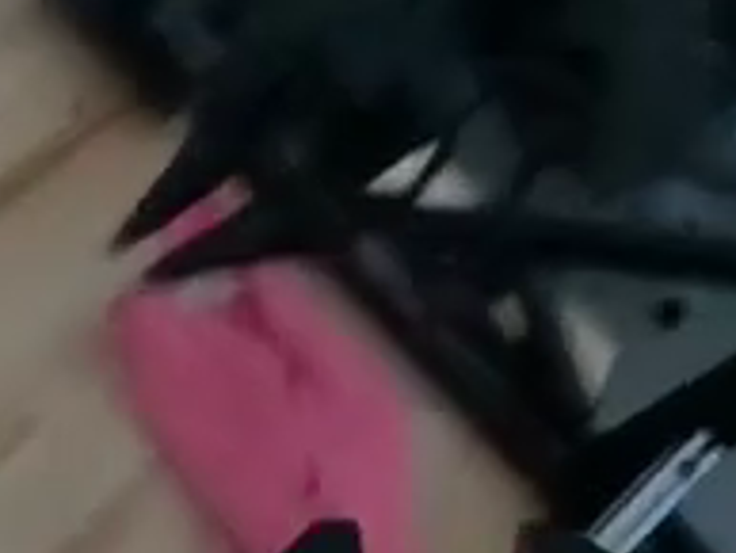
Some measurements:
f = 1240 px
[request] What is the distance between the camera and the surface at [97, 509]?
[reply] 51.6 centimeters
[request] What is the distance between the camera and the surface at [520, 276]?
[reply] 76.0 centimeters
[request] What is the distance between the camera and the surface at [547, 326]?
[reply] 76.2 centimeters
